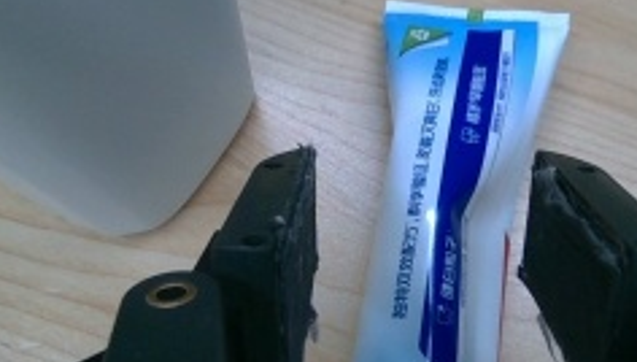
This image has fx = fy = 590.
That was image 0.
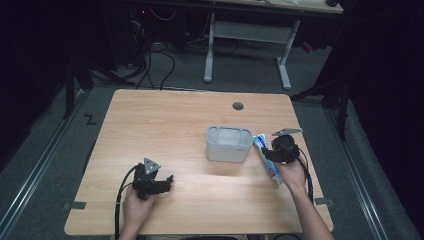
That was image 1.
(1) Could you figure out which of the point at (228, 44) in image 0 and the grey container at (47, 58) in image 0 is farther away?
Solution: the point at (228, 44) in image 0
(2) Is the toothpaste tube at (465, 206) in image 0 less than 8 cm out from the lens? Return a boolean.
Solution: false
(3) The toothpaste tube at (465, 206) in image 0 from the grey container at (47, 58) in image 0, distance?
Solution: 9.5 cm
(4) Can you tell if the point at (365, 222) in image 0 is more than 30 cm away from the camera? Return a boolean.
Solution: false
